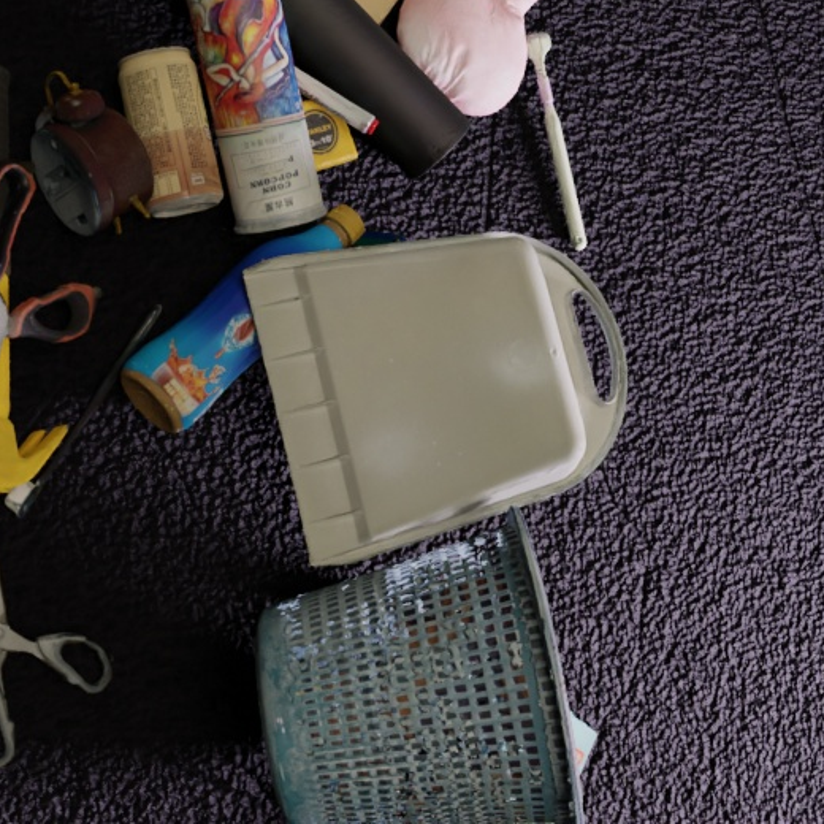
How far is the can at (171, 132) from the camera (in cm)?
106.7
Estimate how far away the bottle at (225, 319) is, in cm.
107.1
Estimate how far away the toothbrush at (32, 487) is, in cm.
102.9
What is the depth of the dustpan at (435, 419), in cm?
108.0
